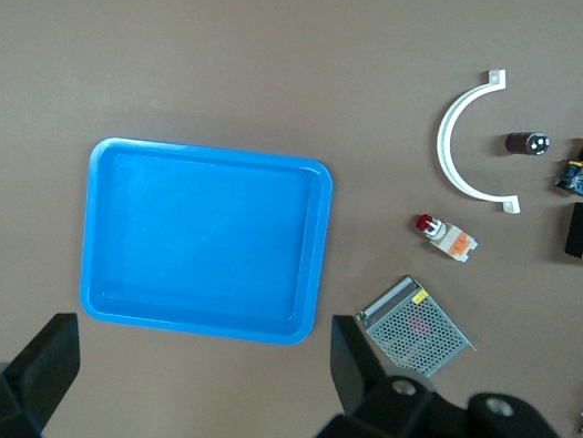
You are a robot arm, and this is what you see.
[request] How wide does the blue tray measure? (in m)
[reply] 0.330 metres
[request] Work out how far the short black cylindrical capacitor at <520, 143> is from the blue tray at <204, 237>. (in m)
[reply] 0.449 metres
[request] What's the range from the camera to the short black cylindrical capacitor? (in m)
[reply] 0.569 metres
